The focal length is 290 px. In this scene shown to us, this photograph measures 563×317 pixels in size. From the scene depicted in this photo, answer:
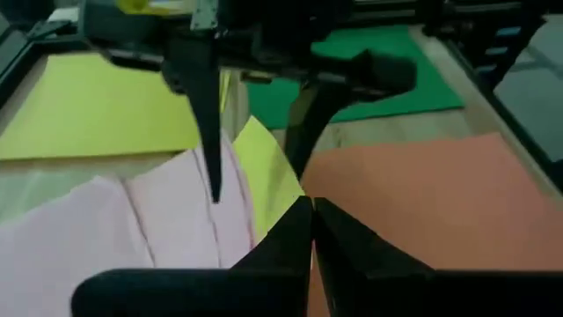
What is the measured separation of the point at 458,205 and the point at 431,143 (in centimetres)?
9.0

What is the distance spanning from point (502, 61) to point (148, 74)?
73.0 cm

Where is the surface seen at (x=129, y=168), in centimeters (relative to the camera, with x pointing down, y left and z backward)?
(0.9, 19.3, -35.6)

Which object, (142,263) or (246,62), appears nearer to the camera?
(246,62)

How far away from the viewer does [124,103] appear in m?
0.430

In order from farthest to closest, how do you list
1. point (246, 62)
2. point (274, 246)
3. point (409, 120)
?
point (409, 120) > point (246, 62) > point (274, 246)

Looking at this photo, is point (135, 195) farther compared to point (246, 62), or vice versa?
point (135, 195)

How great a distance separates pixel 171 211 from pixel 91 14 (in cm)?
22.6

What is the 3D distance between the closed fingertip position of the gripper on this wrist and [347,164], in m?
0.250

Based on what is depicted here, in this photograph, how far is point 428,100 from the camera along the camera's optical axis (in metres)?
0.416

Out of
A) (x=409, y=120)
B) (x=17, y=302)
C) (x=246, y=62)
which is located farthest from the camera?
(x=409, y=120)

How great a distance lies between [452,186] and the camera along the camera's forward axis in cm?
32.7

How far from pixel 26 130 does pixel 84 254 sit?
23.6 cm

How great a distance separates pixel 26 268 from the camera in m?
0.282

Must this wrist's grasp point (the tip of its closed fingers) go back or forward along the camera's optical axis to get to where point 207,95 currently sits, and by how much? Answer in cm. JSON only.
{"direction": "forward", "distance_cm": 4.5}

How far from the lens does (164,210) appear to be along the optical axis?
1.045ft

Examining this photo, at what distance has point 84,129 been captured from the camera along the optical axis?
39.8cm

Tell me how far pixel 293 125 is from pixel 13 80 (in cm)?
53.5

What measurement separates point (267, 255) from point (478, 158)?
14.96 inches

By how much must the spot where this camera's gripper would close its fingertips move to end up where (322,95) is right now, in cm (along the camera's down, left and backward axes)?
(-5.9, -1.3, -6.2)

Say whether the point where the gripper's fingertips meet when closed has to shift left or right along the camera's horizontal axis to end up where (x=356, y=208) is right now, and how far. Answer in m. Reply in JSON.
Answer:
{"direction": "right", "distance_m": 0.070}

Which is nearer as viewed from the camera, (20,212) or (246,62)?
(246,62)

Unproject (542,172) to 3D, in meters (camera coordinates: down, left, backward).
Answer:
(0.013, -0.306, -0.334)

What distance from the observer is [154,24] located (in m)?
0.143

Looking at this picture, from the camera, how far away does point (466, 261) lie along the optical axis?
27.6 cm

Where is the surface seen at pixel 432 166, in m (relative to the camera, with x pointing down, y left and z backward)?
(0.007, -0.180, -0.344)

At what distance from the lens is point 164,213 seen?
31.6 cm
